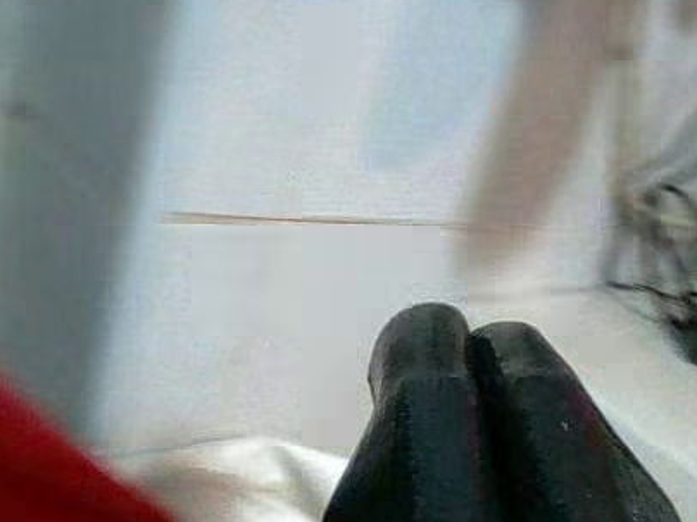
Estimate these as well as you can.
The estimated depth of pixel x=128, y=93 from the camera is 26.3 cm.
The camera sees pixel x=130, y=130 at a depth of 26.3 cm.
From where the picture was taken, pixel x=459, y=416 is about 6.6 cm away.
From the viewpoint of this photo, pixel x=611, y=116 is 43.1 cm away.
